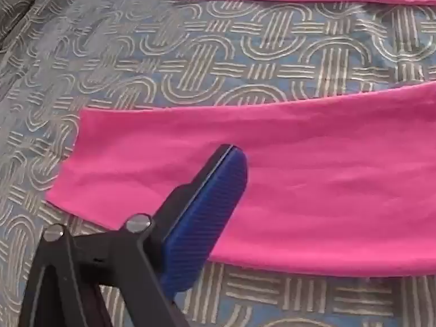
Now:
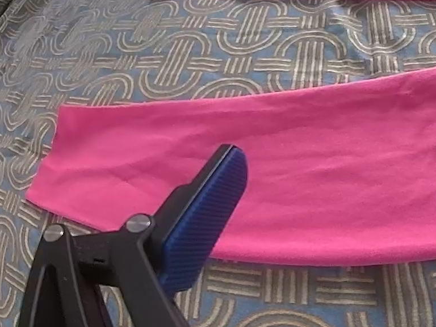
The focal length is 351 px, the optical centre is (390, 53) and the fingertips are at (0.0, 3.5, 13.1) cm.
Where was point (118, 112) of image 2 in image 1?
[140, 116]
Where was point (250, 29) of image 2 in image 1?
[274, 34]
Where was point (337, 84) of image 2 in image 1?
[361, 93]
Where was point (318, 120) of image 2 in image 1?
[340, 129]
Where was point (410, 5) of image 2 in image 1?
out of view
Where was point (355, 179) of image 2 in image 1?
[375, 190]
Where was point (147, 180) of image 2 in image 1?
[167, 186]
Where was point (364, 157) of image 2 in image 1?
[385, 168]
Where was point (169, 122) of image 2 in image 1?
[191, 128]
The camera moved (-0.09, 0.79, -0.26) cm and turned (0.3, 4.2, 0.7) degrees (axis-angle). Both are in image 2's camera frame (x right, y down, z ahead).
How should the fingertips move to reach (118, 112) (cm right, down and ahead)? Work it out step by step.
In image 1: (140, 116)
Lens distortion: too large to triangulate
Estimated depth ≈ 21.2 cm
Right of the camera ≈ -21.4 cm
Down from the camera ≈ 4.6 cm
From the fingertips = (right, down, depth) - fingertips = (-21.4, 4.6, 21.2) - (0.0, 3.5, 13.1) = (-21.4, 1.1, 8.1) cm
Would the fingertips close on that exact spot? no
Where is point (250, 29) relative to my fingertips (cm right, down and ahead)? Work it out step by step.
In image 1: (274, 34)
Lens distortion: small
Corrected for the turn = (274, 34) rotated by (-0.3, -4.2, -0.7) degrees = (245, 37)
Shift in y = 37 - 29 = 8 px, too small to triangulate
Estimated depth ≈ 31.4 cm
Right of the camera ≈ -13.3 cm
Down from the camera ≈ -2.3 cm
From the fingertips = (right, down, depth) - fingertips = (-13.3, -2.3, 31.4) - (0.0, 3.5, 13.1) = (-13.3, -5.8, 18.3) cm
Would the fingertips close on that exact spot? no
